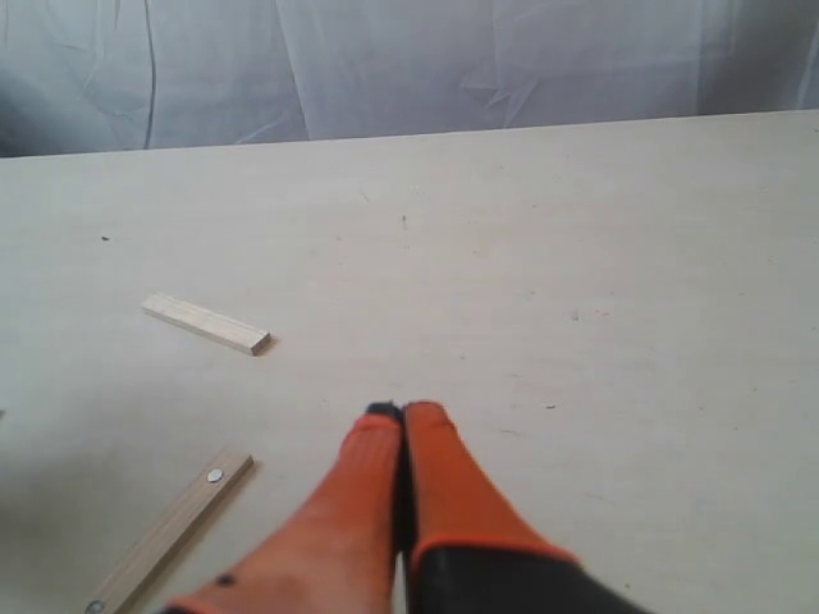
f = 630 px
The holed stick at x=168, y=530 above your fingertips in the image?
No.
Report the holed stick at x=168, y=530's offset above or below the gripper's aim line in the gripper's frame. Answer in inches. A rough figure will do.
You'd move 6 in down.
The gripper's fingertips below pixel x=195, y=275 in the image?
Yes.
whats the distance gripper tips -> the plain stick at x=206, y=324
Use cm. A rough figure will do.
Around 34 cm, I'd say.
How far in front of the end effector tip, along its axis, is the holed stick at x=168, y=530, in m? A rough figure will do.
About 0.15 m.
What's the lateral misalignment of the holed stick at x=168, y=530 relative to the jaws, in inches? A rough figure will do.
Looks like 4 in left.
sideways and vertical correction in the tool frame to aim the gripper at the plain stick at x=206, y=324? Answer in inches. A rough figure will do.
Go 5 in left and 4 in down.
